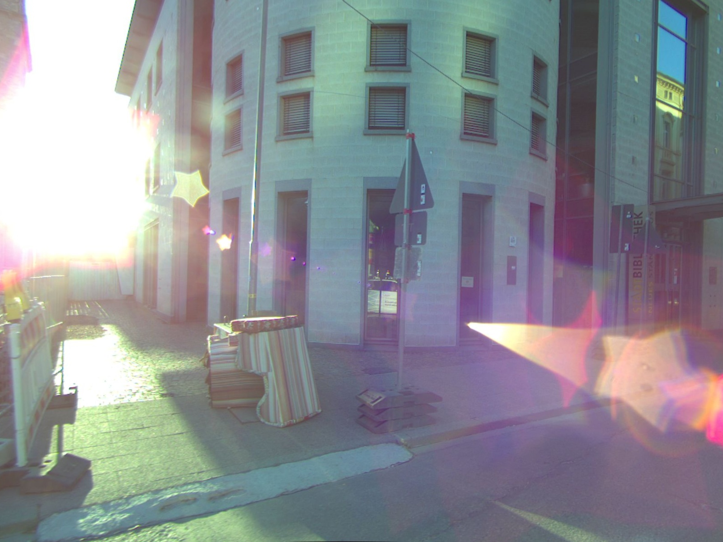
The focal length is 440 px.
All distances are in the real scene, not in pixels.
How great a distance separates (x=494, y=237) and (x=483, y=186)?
3.47ft

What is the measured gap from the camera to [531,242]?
10.7 metres

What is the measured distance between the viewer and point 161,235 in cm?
1466

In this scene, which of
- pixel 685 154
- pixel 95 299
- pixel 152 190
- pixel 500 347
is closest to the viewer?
pixel 500 347

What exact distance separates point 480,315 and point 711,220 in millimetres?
10075

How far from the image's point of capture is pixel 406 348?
8.69 m

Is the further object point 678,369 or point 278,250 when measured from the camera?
point 278,250

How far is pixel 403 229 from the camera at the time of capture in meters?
4.71

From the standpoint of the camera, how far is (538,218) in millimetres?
10603

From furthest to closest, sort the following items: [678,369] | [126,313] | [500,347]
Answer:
1. [126,313]
2. [500,347]
3. [678,369]

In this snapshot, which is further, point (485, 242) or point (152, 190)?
point (152, 190)

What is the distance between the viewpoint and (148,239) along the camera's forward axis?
16.7m

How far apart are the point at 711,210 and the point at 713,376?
7.75 meters

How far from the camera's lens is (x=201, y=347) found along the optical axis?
827 cm

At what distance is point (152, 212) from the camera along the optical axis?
1631 centimetres

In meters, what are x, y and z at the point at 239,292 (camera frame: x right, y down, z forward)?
(-2.76, 0.47, 9.91)

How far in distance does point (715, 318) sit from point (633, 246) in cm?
690

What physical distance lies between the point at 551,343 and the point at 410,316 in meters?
3.48

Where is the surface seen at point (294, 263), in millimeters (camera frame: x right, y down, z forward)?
(-3938, -451, 26023)

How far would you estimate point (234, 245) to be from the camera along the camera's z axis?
426 inches

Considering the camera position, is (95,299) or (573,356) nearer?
(573,356)

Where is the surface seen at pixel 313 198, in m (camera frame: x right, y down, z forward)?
(-0.99, -1.41, 9.04)

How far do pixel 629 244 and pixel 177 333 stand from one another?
10737mm
